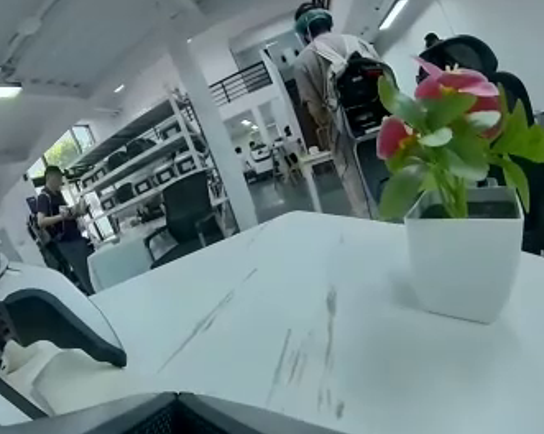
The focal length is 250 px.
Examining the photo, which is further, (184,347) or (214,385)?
(184,347)

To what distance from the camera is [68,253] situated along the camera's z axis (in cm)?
200.9

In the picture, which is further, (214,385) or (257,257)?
(257,257)

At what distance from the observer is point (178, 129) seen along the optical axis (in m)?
2.722

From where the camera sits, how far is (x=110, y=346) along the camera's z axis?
131 millimetres

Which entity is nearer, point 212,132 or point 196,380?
point 196,380

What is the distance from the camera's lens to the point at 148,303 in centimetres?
29.0

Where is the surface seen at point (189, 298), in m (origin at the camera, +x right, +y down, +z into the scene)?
(-0.098, 0.099, 0.280)

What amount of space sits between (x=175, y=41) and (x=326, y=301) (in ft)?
11.908

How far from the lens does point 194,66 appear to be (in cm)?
287.1

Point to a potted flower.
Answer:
(461, 216)

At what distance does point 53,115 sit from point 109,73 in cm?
125.5

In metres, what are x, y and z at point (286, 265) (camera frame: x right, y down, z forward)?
(0.019, 0.058, 0.306)

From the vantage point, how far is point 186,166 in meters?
2.734

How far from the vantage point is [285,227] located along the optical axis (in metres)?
0.467

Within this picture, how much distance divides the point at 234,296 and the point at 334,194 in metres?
3.218

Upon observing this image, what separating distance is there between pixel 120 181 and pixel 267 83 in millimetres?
6787

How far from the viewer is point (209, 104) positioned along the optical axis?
117.02 inches
